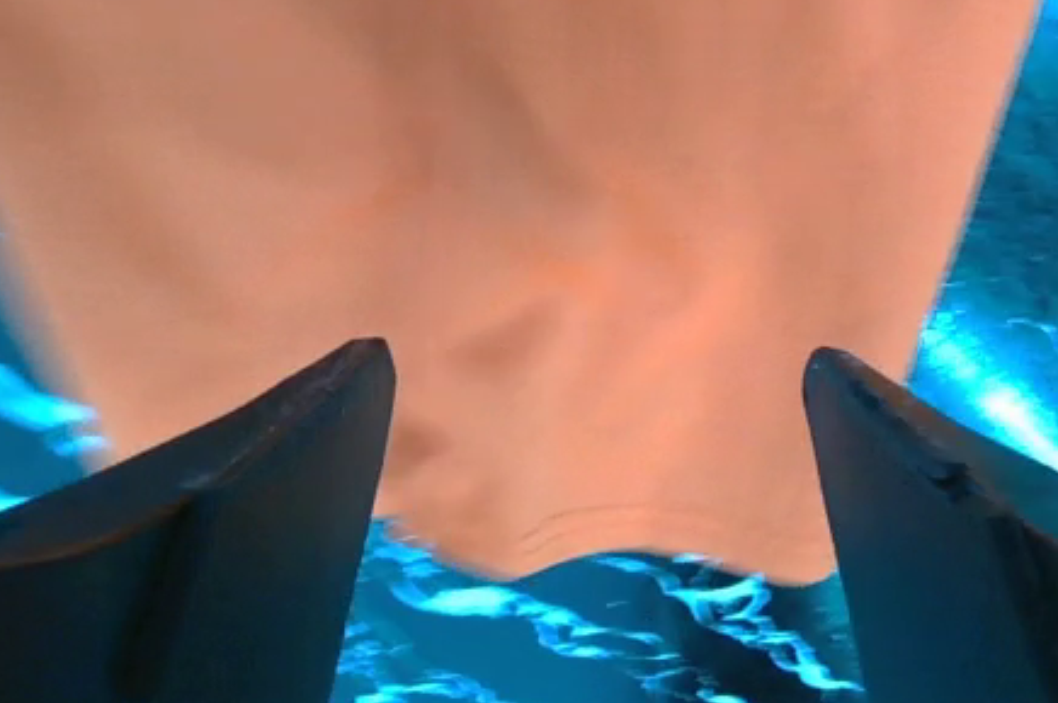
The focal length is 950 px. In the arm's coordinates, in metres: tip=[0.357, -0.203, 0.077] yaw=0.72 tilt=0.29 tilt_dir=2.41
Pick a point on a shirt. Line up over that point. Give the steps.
Shirt: pixel (535, 88)
Where the gripper would land: (612, 179)
Offset right in the picture ≈ -0.015 m
Offset up in the picture ≈ 0.020 m
Picture right, in the arm's axes = (cos(yaw), sin(yaw)) = (cos(0.72), sin(0.72)) = (0.752, 0.659)
Picture up, in the arm's axes = (-sin(yaw), cos(yaw)) = (-0.659, 0.752)
Move = offset right × picture right + offset up × picture up = -0.015 × (0.752, 0.659) + 0.020 × (-0.659, 0.752) = (-0.024, 0.005) m
Goal = tip + move = (0.357, -0.203) + (-0.024, 0.005) = (0.333, -0.198) m
Length of the move = √((-0.024)² + 0.005²) = 0.025 m
Already lined up (within 0.02 m)? 0.025 ≥ 0.02, so no
